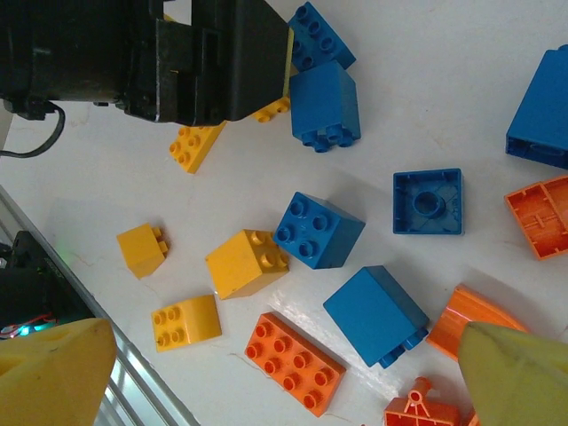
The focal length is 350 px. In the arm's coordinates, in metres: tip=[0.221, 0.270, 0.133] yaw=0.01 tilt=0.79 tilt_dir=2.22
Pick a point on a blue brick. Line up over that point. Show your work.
Blue brick: pixel (382, 321)
Spot straight below the gripper: (381, 305)
Offset right in the image ≈ 0.000 m
Offset up in the image ≈ -0.008 m
Image right, in the arm's axes = (cos(yaw), sin(yaw)) = (cos(0.01), sin(0.01)) = (1.000, 0.010)
Image up, in the arm's axes = (-sin(yaw), cos(yaw)) = (-0.010, 1.000)
Move = offset right · image right + offset up · image up = 0.000 · (1.000, 0.010) + (-0.008) · (-0.010, 1.000) = (0.000, -0.008) m
Target = tip + move = (0.221, 0.270) + (0.000, -0.008) = (0.221, 0.262) m
Distance to move = √(0.000² + (-0.008)²) = 0.008 m
Lined up before moving (within 0.02 m)? 0.008 < 0.02, so yes
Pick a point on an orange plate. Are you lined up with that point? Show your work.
Orange plate: pixel (306, 372)
Spot straight below the gripper: (381, 305)
Offset right in the image ≈ -0.053 m
Offset up in the image ≈ -0.045 m
Image right, in the arm's axes = (cos(yaw), sin(yaw)) = (cos(0.01), sin(0.01)) = (1.000, 0.010)
Image up, in the arm's axes = (-sin(yaw), cos(yaw)) = (-0.010, 1.000)
Move = offset right · image right + offset up · image up = -0.053 · (1.000, 0.010) + (-0.045) · (-0.010, 1.000) = (-0.053, -0.046) m
Target = tip + move = (0.221, 0.270) + (-0.053, -0.046) = (0.168, 0.224) m
Distance to move = √((-0.053)² + (-0.046)²) = 0.070 m
Lined up (within 0.02 m)? 0.070 ≥ 0.02, so no
